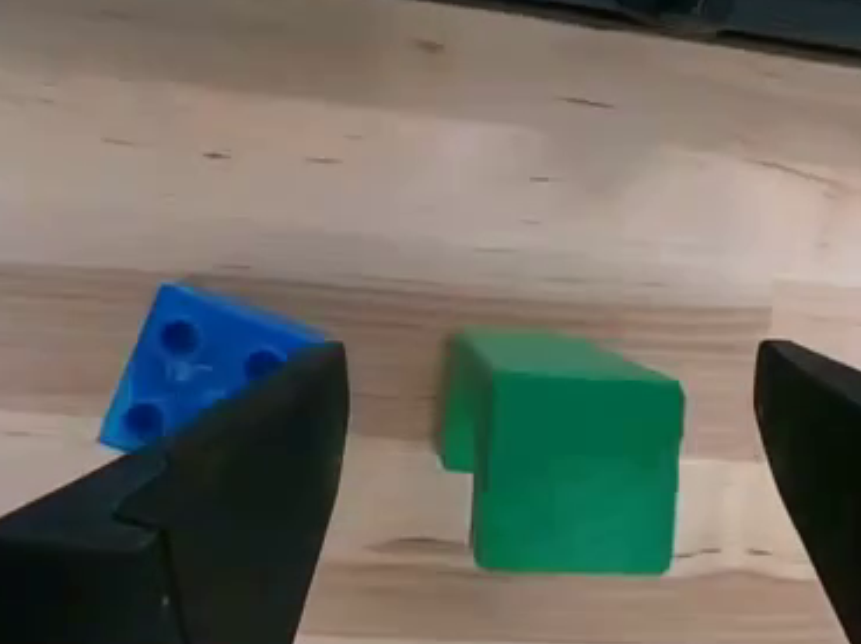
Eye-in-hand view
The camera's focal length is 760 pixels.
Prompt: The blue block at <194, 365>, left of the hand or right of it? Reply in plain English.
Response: Hmm, left.

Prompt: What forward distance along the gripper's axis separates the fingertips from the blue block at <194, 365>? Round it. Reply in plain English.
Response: 1 inch.

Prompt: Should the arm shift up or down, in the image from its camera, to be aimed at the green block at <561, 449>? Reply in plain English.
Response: It's down.

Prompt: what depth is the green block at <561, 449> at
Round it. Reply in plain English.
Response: I'd estimate 4 inches.

